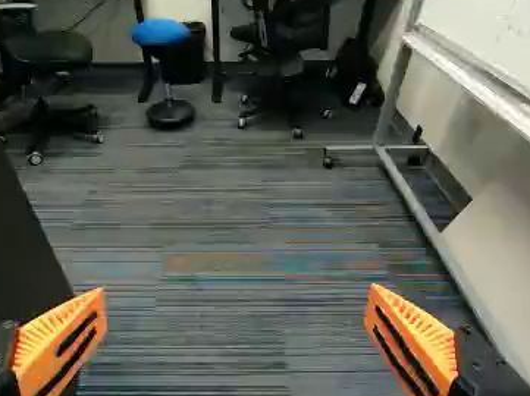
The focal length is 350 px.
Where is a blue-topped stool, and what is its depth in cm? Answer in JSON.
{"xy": [160, 35], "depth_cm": 184.3}
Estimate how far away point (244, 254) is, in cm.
142.2
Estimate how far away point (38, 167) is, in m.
1.913
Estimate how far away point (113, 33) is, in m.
2.765
